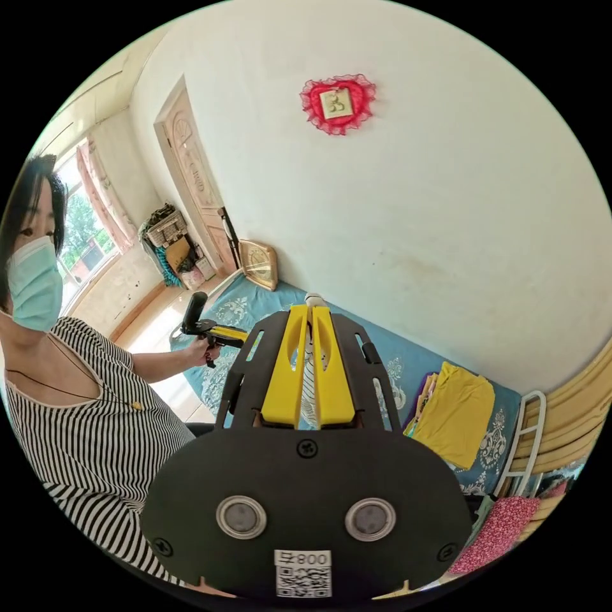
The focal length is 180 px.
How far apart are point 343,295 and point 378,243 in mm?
460

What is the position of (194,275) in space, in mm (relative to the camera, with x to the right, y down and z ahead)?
(-1799, -574, 2414)

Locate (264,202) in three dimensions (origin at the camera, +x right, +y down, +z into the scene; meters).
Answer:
(-0.273, -0.668, 0.954)

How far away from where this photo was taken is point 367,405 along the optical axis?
62 mm

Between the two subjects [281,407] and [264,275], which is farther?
[264,275]

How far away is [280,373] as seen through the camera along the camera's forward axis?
0.241 ft

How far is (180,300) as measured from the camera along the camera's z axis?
97.47 inches

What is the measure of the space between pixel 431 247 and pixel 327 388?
0.760 meters

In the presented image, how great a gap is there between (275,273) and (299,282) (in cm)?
20.7

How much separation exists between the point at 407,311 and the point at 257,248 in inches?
43.31

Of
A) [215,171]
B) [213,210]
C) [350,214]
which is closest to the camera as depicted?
[350,214]

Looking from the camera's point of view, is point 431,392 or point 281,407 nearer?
point 281,407

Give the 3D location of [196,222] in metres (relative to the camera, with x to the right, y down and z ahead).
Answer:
(-1.490, -1.175, 1.894)

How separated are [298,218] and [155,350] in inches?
101.26

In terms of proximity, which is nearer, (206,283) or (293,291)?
(293,291)

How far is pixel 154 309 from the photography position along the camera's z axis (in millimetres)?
2453

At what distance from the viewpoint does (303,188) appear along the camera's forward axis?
2.432 ft

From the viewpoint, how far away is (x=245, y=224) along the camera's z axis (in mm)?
1238

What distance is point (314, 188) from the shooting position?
0.711m

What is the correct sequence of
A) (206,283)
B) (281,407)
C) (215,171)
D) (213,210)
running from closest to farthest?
(281,407) → (215,171) → (213,210) → (206,283)

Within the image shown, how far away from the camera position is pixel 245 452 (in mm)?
42

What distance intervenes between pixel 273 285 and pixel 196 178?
1.392 meters

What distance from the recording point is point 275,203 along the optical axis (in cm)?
91.5
